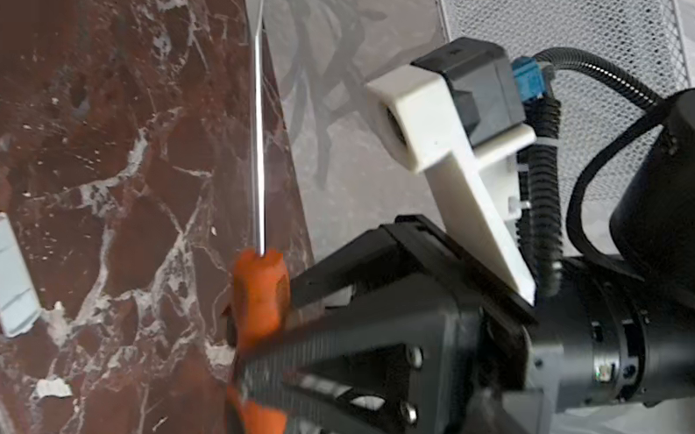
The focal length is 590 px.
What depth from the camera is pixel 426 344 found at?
0.742ft

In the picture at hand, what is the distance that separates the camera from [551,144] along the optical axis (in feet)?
0.788

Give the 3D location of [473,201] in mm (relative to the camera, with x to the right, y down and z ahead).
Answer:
(42, -7, 226)

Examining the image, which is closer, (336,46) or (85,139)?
(85,139)

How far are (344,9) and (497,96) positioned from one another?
1.731 ft

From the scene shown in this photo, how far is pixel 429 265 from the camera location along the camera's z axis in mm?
247

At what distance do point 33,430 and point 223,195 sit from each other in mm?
254

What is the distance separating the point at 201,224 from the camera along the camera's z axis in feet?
1.632

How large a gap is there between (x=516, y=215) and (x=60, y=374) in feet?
0.875

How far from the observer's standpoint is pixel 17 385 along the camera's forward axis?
0.313 meters

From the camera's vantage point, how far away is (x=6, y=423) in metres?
0.305

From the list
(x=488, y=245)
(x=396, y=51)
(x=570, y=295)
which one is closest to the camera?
(x=488, y=245)

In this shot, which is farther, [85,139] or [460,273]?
[85,139]

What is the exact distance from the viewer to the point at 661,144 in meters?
0.251

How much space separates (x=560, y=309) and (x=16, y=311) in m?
0.266

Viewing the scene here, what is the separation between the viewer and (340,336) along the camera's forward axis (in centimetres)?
22.4

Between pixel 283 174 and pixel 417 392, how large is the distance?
0.449 metres

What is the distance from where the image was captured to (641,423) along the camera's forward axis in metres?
0.745

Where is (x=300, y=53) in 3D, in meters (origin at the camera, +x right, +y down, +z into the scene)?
(-0.061, -0.194, 0.734)

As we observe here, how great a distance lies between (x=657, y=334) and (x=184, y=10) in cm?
40.7

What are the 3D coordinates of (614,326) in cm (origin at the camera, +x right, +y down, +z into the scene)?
(9.8, 3.5, 26.4)

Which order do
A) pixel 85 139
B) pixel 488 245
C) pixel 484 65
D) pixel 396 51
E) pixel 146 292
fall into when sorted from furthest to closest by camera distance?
pixel 396 51
pixel 146 292
pixel 85 139
pixel 488 245
pixel 484 65

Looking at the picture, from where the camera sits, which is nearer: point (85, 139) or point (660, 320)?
point (660, 320)
